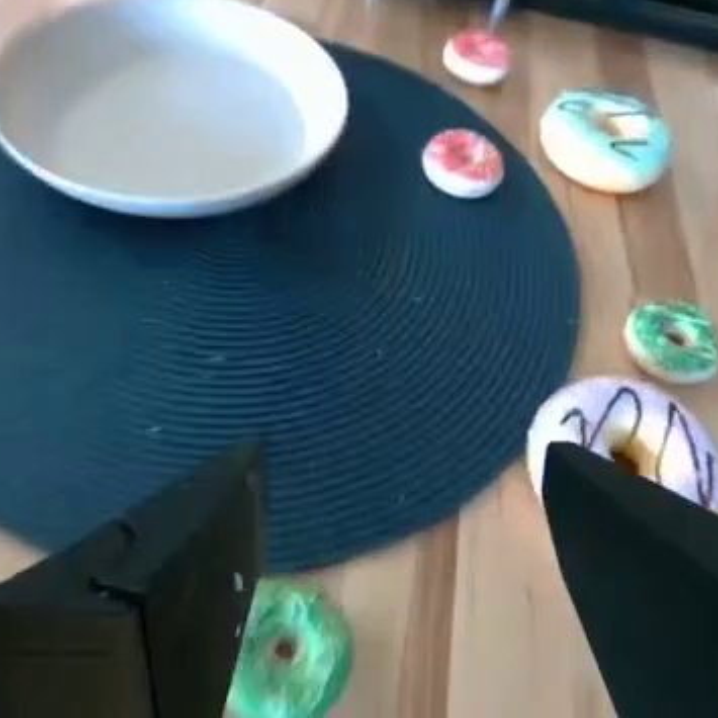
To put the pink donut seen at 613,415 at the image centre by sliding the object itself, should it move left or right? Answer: left
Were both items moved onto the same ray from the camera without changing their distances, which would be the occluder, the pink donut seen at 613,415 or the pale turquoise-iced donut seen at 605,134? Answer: the pink donut
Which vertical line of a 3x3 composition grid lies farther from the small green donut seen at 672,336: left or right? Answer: left
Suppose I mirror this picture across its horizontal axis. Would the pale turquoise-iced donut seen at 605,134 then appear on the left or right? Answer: right
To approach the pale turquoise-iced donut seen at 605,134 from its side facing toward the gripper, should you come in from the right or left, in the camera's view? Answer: left
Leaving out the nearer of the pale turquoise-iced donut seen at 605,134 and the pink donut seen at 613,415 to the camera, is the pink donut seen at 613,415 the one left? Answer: no
